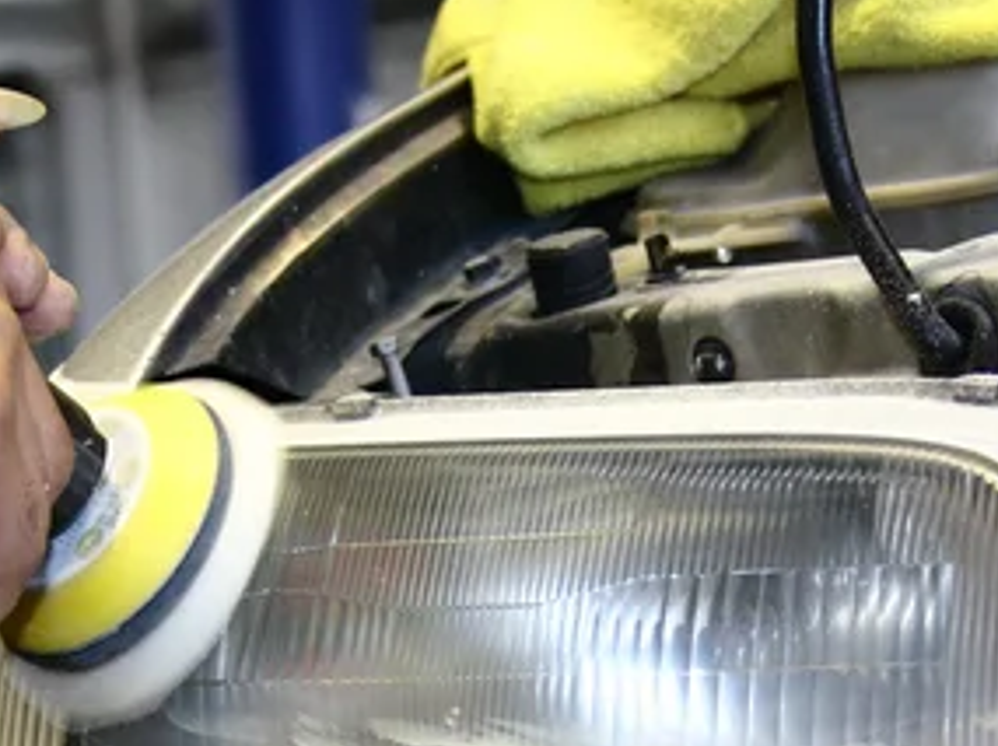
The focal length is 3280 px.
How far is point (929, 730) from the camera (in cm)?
95.4
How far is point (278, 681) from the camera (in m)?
1.013
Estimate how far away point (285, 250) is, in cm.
127.1
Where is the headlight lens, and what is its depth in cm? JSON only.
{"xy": [653, 712], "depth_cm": 97.9}
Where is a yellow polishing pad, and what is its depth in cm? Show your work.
Pixel: (127, 527)
Endpoints: (47, 663), (197, 401)
Size in the image = sqrt((197 - 47)^2 + (663 - 401)^2) = 302 px
Physical size: about 9.2 cm
Depth = focal length * physical size / size in the image = 3280 * 9.2 / 302 = 99.9 cm
